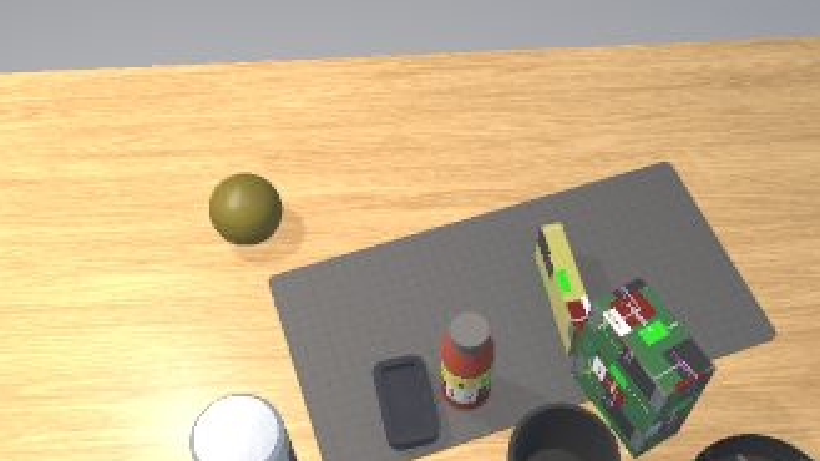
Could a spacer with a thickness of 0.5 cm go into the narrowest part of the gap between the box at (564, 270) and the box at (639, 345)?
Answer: Yes.
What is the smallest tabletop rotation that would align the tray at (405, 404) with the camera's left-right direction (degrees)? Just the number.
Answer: 78
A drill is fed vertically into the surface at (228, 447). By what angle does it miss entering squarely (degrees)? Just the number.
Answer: 0
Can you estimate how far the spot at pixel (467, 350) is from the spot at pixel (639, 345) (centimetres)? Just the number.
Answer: 12.7
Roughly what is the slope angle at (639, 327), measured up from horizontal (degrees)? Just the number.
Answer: 0
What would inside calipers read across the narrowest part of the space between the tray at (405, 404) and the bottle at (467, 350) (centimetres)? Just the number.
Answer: 0.8
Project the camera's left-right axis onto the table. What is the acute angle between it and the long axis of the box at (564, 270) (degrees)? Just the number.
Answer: 79
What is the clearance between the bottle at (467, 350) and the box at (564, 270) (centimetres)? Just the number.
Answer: 7.3
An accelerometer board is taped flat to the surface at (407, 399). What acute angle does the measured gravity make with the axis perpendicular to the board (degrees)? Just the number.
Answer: 1
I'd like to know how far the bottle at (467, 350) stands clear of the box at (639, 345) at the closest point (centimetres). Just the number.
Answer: 7.0
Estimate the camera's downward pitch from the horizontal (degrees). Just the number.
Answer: 55
